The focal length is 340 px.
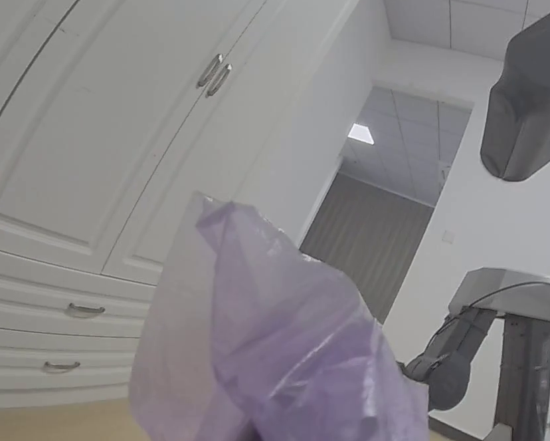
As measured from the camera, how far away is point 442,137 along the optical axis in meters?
4.062

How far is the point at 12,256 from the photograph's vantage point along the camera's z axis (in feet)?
2.126

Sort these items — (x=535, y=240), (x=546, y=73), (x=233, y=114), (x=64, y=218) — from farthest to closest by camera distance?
1. (x=535, y=240)
2. (x=233, y=114)
3. (x=64, y=218)
4. (x=546, y=73)

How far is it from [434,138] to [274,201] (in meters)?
2.932

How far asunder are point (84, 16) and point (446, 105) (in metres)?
3.757

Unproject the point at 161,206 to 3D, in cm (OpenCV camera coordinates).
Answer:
(-31.3, -3.5, 94.1)

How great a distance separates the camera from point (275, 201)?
2.432 m

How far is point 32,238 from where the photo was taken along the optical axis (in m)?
0.676

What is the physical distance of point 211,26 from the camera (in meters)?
0.802

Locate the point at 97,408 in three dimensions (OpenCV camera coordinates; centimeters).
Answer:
(-56.9, 59.4, 98.0)

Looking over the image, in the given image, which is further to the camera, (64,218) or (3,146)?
(64,218)

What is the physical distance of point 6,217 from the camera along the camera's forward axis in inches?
24.18

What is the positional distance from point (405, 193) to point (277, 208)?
457.6 cm

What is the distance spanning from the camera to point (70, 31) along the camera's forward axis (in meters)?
0.559

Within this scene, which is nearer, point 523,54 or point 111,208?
point 523,54

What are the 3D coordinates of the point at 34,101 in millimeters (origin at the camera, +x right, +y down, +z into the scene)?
(-465, -212, 570)

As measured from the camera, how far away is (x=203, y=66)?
844mm

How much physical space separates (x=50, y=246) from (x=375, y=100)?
4.195 m

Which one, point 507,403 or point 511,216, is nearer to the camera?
point 507,403

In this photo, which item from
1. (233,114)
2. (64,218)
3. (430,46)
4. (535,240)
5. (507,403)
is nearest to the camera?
(507,403)

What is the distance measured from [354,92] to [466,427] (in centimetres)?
267.9

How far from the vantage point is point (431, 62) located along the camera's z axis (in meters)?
2.640

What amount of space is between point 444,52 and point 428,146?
2.066 m
